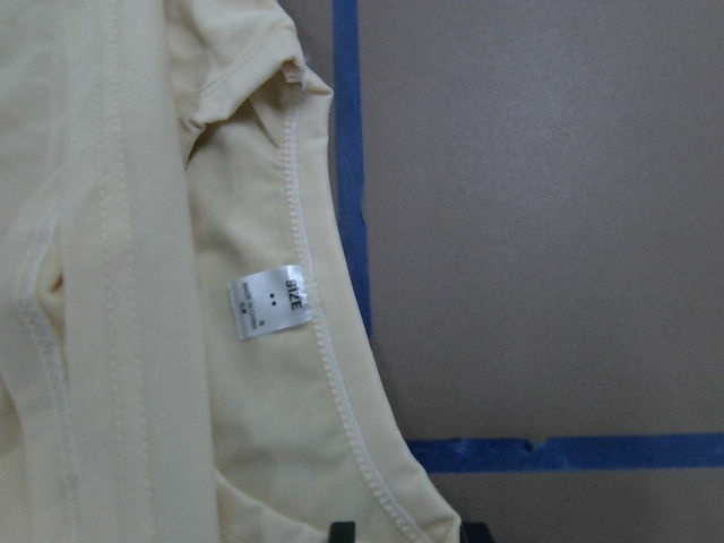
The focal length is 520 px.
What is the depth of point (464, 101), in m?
0.191
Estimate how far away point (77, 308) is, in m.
0.163
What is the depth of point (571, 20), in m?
0.197
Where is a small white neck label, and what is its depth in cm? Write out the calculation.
Position in the image: (269, 302)
Opposite edges: (233, 310), (305, 292)
Apparent size = sqrt((305 - 233)^2 + (310 - 292)^2) = 74 px
Actual size: about 2.5 cm
Distance from the camera = focal length * actual size / apparent size = 520 * 2.5 / 74 = 17.6 cm
